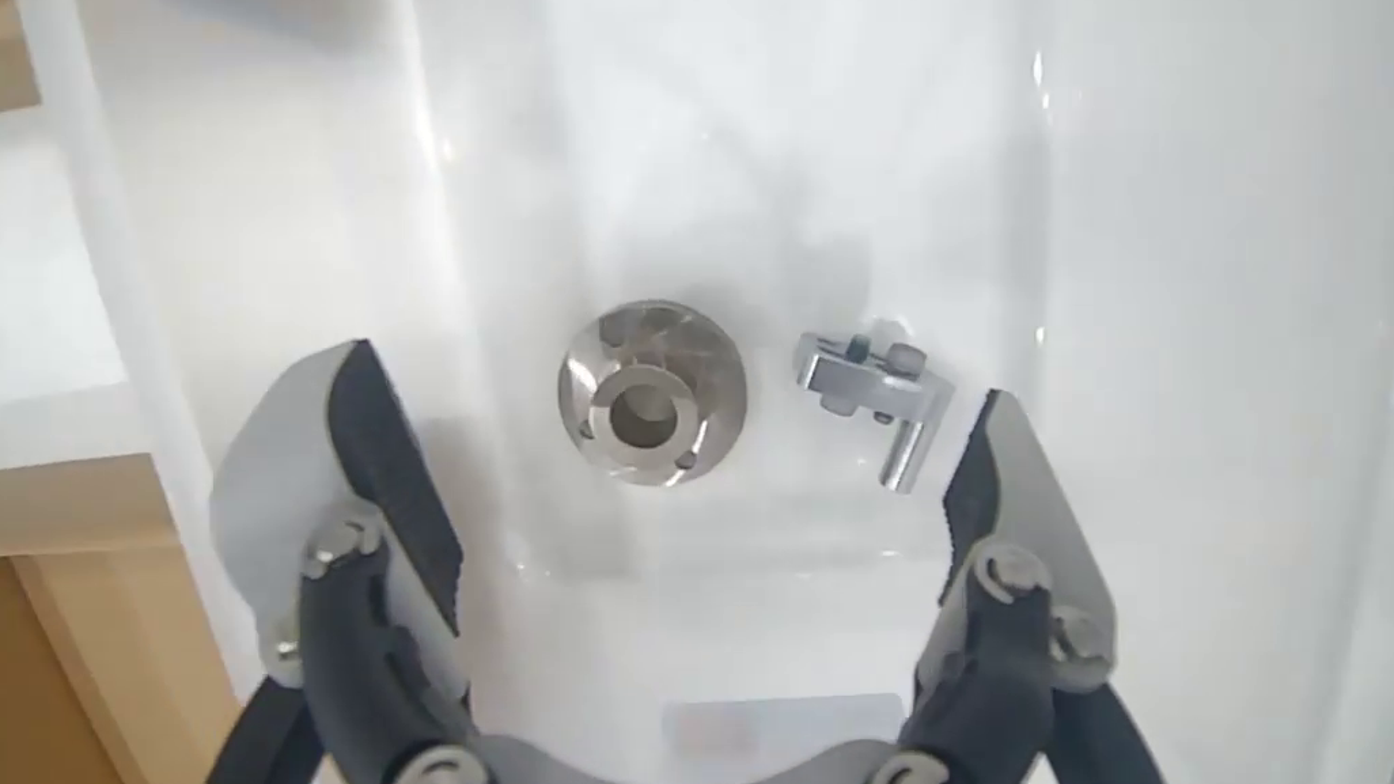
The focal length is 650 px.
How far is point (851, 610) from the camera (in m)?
0.204
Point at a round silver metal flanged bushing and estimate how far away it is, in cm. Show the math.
Location: (650, 386)
Endpoints: (559, 393), (746, 393)
Size in the image = 746 - 559 = 187 px
Physical size ≈ 5.1 cm
Distance = focal length × physical size / size in the image = 650 × 5.1 / 187 = 17.7 cm
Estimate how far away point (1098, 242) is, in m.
0.169
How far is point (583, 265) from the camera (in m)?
0.186
